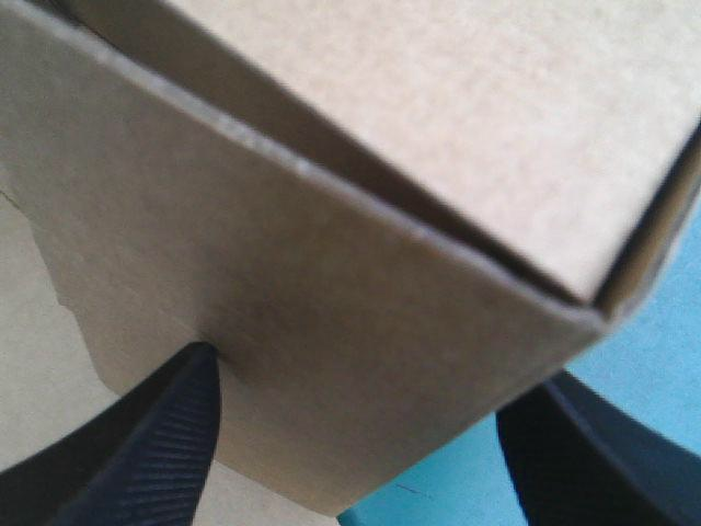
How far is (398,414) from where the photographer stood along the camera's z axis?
4.25 inches

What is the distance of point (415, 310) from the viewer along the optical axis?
0.255 ft

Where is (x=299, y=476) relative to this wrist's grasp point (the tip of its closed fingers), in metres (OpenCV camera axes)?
(-0.018, 0.050, 0.065)

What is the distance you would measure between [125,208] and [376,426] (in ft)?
0.225

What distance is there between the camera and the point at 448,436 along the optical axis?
105mm

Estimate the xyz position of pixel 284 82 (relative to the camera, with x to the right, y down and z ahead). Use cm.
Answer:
(-0.9, -2.1, 7.4)

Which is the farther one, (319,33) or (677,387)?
(677,387)

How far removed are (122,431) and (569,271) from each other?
6.9 centimetres

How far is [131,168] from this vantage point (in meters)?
0.087

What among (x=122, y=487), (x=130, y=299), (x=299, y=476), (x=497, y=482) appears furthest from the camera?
(x=497, y=482)

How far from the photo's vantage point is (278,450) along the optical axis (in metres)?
0.173

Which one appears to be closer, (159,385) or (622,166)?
(622,166)

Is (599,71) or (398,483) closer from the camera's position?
(599,71)

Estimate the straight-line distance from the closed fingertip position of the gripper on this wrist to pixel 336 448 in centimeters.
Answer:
3.3

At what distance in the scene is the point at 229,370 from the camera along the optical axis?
137 mm

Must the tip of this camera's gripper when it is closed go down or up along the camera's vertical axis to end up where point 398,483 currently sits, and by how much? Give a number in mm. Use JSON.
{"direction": "down", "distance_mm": 73}

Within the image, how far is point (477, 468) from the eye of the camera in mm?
234

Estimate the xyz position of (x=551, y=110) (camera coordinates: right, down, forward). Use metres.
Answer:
(0.029, -0.019, 0.079)

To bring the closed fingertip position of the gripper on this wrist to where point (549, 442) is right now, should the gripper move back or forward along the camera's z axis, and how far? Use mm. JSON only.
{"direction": "back", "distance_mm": 28}

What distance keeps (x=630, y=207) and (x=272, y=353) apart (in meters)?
0.074

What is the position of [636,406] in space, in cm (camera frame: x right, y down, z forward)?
(12.5, 7.3, 23.8)

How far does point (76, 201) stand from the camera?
0.354ft

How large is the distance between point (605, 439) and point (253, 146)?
0.215 feet

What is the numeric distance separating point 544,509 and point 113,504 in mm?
72

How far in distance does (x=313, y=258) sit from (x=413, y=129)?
24 mm

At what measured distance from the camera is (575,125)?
0.078 meters

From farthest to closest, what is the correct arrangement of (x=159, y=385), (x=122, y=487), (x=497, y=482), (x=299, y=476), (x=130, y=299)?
(x=497, y=482), (x=299, y=476), (x=130, y=299), (x=159, y=385), (x=122, y=487)
